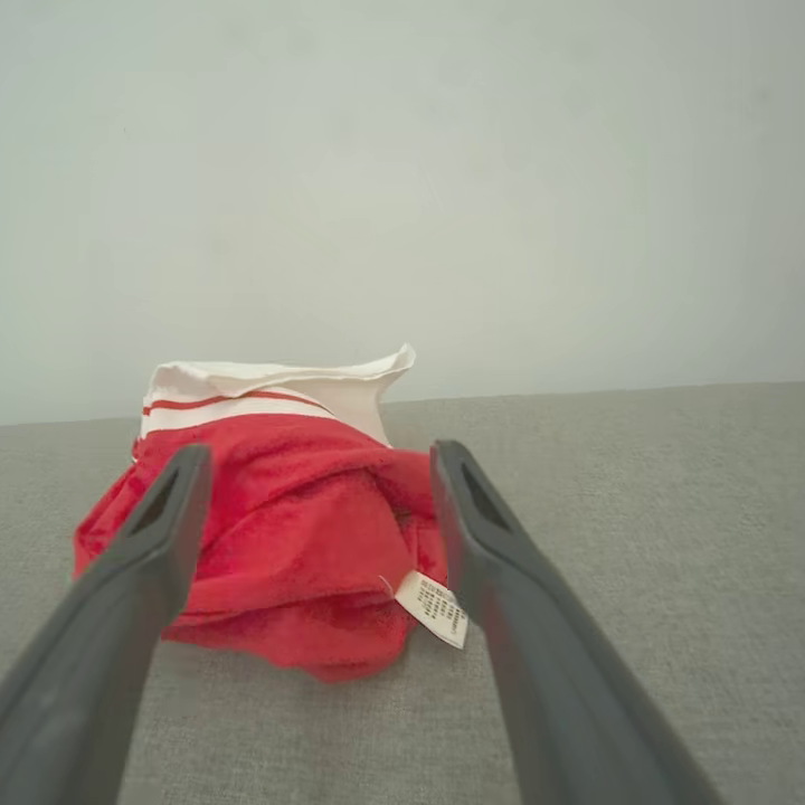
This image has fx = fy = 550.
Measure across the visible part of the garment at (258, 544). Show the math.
Physical size ≈ 12.0 cm
Endpoints: (245, 365), (267, 659)
Size in pixels = √((267 − 245)² + (659 − 365)²) = 295 px
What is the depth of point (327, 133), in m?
0.531
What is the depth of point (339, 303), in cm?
60.1
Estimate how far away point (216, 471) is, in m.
0.210
